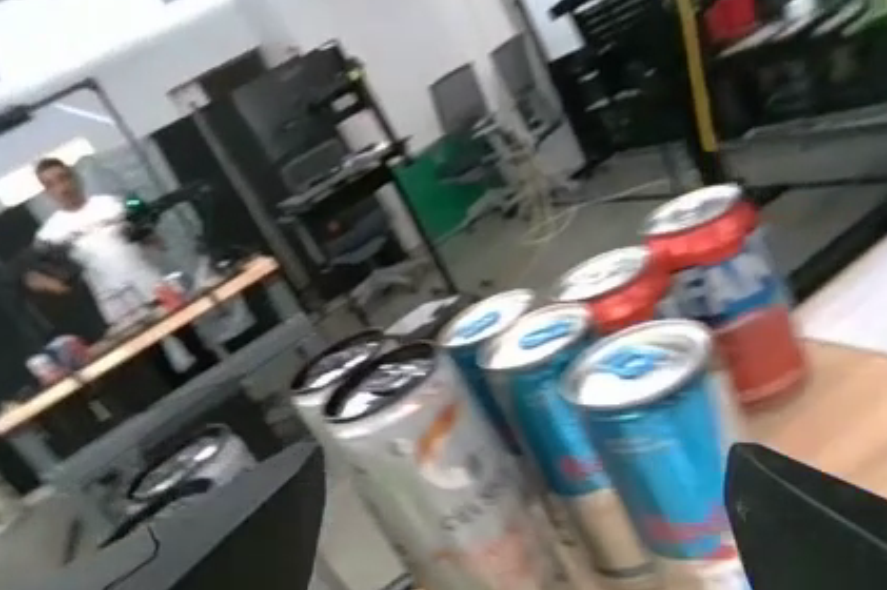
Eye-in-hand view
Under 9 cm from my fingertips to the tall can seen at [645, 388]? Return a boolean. False
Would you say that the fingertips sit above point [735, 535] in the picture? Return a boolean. True
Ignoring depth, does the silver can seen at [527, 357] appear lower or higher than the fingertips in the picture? Higher
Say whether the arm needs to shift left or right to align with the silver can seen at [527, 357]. Right
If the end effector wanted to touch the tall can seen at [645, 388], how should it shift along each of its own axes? Right by 4.9 cm, then down by 2.9 cm, then forward by 10.3 cm
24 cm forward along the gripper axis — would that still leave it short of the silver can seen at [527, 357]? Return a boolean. False
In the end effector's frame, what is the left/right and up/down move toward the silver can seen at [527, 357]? Right by 1.9 cm, then down by 4.4 cm
